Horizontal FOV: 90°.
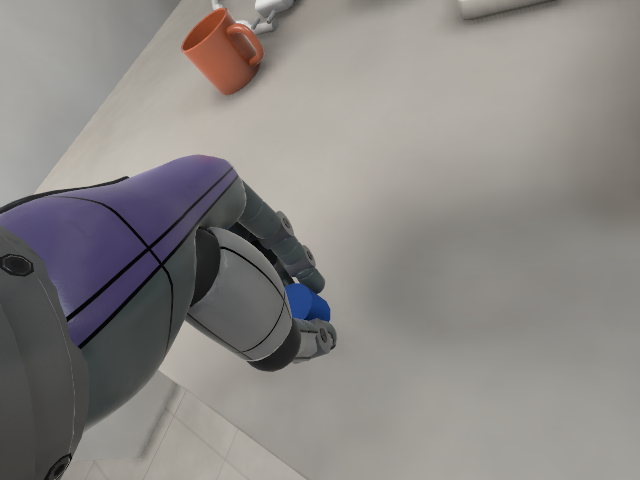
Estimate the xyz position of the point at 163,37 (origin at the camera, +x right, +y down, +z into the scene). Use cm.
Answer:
(-45.8, -59.2, 93.3)

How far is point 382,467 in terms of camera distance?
7.01 inches

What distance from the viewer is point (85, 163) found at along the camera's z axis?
727 millimetres

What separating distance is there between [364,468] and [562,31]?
1.147 feet

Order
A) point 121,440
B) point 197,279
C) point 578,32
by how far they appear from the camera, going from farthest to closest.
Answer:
1. point 121,440
2. point 578,32
3. point 197,279

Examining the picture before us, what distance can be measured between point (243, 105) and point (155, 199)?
44.4cm

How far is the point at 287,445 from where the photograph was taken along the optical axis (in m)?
0.209

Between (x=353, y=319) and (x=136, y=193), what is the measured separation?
0.590 ft

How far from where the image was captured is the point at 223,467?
1.138 metres

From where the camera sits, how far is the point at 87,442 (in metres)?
1.164

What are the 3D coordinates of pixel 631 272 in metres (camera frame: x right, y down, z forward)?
(0.161, 0.017, 0.165)

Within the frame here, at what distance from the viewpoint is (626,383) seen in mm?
147

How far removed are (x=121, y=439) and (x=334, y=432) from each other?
4.871 ft

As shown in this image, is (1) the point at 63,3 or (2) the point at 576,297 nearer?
(2) the point at 576,297

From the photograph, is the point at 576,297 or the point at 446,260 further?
the point at 446,260

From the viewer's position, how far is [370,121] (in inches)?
12.51

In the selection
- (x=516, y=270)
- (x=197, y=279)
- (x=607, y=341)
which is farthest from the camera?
(x=516, y=270)

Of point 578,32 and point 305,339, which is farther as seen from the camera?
point 578,32

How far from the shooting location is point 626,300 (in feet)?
0.526

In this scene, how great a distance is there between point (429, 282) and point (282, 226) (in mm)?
111

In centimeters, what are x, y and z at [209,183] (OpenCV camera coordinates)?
(-3.6, -1.9, 10.5)

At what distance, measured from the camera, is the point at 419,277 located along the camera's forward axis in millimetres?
218

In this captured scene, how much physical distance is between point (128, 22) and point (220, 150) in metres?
1.042
